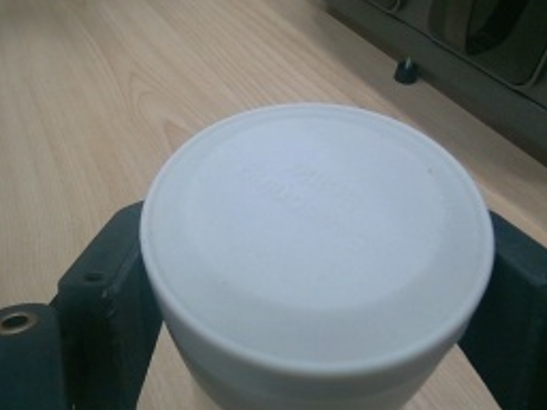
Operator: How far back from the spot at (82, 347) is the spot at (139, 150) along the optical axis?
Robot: 26.5 centimetres
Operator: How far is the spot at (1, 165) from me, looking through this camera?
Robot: 33.2 centimetres
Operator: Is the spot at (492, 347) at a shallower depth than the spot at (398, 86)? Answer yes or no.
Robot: Yes
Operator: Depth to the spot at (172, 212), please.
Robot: 7.7 centimetres
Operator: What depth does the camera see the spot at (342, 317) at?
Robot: 6.6 centimetres
